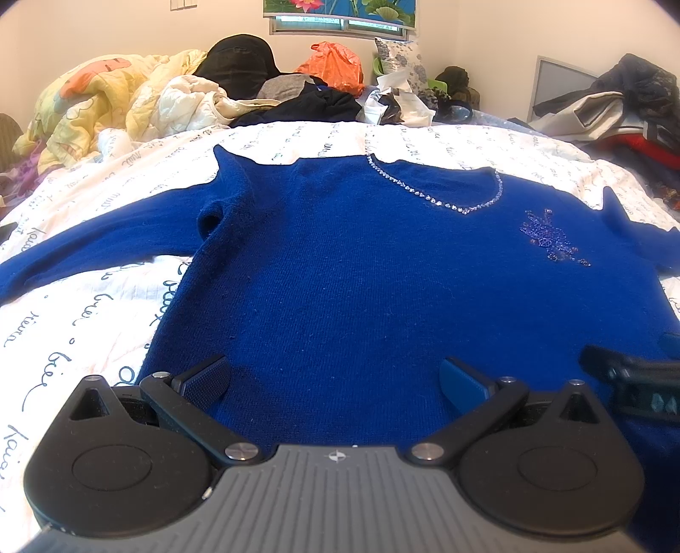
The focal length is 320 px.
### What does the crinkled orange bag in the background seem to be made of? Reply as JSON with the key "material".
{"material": "plastic"}

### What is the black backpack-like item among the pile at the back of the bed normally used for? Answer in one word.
Carrying

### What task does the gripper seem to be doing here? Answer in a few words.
Folding or arranging a garment

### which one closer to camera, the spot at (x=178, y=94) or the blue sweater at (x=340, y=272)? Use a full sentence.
For the spot at (x=178, y=94) versus the blue sweater at (x=340, y=272), closer to the camera is the blue sweater at (x=340, y=272).

